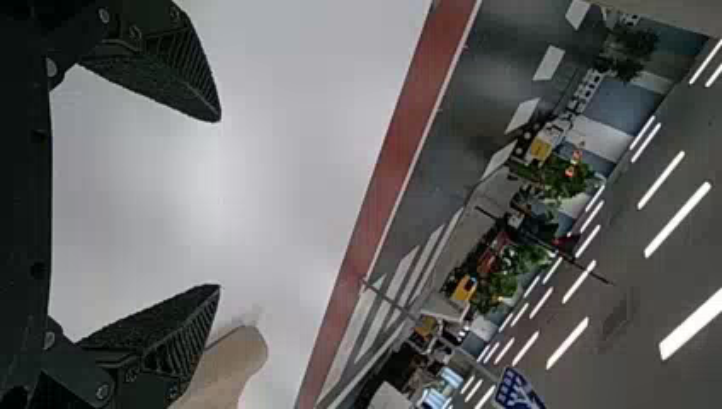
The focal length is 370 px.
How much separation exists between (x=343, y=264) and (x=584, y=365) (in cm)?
404.9

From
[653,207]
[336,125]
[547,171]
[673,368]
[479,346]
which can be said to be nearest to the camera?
[336,125]

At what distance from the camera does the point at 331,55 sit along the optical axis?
1.114 feet

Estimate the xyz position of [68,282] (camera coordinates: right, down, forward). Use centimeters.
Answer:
(-19.5, 5.3, 24.4)

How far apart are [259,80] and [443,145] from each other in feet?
11.520

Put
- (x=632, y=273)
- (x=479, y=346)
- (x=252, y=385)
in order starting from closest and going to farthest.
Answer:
(x=252, y=385), (x=632, y=273), (x=479, y=346)

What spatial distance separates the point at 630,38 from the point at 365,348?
1242.7 cm

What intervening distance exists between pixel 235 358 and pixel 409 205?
3334 millimetres

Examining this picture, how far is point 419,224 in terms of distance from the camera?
438.4cm

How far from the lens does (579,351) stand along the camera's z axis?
5.384 m

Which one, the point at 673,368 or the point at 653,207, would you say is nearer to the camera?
the point at 673,368

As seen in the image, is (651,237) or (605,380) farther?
(651,237)

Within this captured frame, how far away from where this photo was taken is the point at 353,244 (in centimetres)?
300.0

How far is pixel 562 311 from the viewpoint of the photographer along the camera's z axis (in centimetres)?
713.9

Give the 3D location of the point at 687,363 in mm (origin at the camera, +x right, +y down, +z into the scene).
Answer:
(2804, 1384, 3147)

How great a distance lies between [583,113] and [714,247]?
9.844m

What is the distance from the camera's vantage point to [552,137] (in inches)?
324.79

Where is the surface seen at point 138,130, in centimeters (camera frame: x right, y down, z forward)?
(-13.9, -4.6, 22.9)

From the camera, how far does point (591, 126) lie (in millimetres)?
12061

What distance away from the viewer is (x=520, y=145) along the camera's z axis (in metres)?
8.191

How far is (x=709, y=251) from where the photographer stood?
12.611ft

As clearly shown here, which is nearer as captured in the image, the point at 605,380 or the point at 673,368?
the point at 673,368

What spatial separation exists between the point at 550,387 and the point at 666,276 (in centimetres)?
237.8
